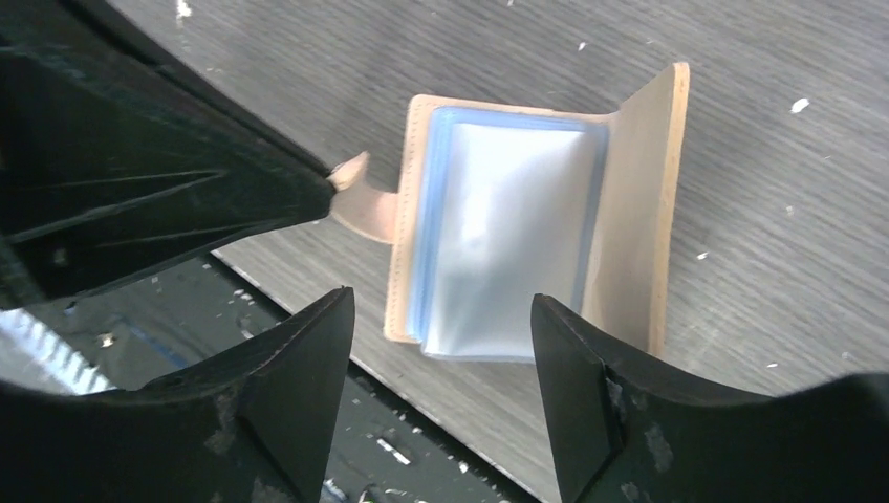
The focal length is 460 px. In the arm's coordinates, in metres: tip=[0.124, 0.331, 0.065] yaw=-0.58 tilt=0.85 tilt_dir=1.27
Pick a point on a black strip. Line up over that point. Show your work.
Black strip: pixel (390, 398)
Spot straight below the gripper: (468, 287)
Offset right in the image ≈ -0.043 m
Offset up in the image ≈ -0.059 m
Image right, in the arm's axes = (cos(yaw), sin(yaw)) = (cos(-0.58), sin(-0.58)) = (0.836, -0.548)
Image up, in the arm's axes = (-sin(yaw), cos(yaw)) = (0.548, 0.836)
Move = offset right · image right + offset up · image up = -0.043 · (0.836, -0.548) + (-0.059) · (0.548, 0.836) = (-0.068, -0.026) m
Goal = tip + move = (0.124, 0.331) + (-0.068, -0.026) = (0.056, 0.305) m
Length of the move = √((-0.068)² + (-0.026)²) = 0.073 m
Lined up to begin with (within 0.02 m)? 0.073 ≥ 0.02, so no
